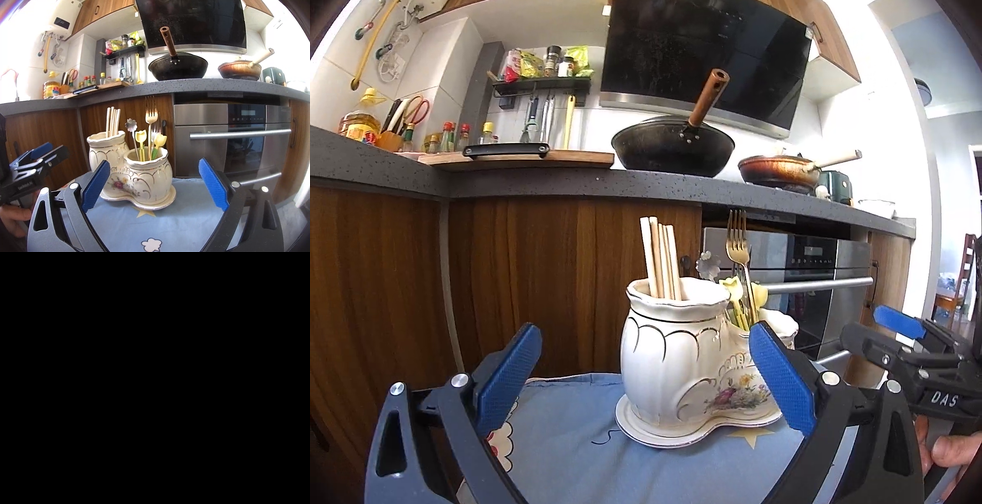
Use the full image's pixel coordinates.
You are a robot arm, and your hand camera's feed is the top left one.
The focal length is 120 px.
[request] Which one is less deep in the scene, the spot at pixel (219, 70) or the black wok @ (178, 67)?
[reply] black wok @ (178, 67)
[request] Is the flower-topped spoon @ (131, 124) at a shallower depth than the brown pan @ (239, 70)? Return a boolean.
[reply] true
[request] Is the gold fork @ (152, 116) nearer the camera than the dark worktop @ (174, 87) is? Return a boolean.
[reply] true
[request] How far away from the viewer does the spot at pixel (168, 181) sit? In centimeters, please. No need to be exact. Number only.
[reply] 20
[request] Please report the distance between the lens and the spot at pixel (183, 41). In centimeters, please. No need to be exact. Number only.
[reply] 77
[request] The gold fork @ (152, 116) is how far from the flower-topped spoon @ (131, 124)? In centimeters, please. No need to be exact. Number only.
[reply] 5
